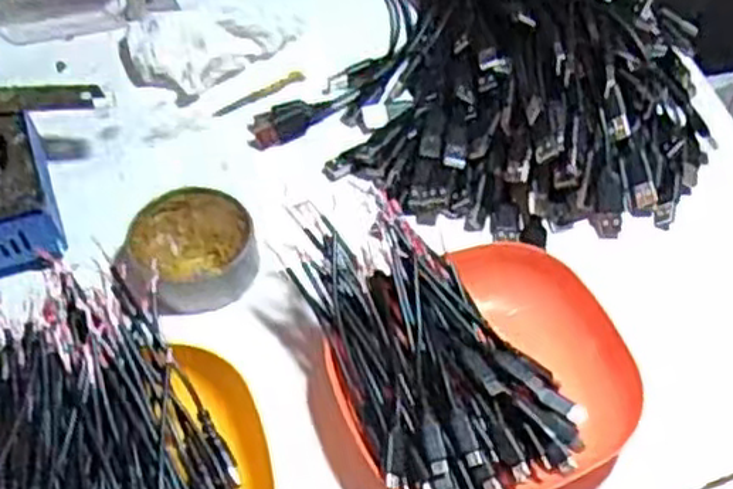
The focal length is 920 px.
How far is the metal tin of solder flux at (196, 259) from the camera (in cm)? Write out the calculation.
Endpoints: (115, 258), (259, 258)
Physical size ≈ 7.7 cm
Size in pixels = 259 − 115 = 144 px
Distance from the camera = focal length × physical size ÷ size in pixels = 920 × 7.7 ÷ 144 = 49.2 cm
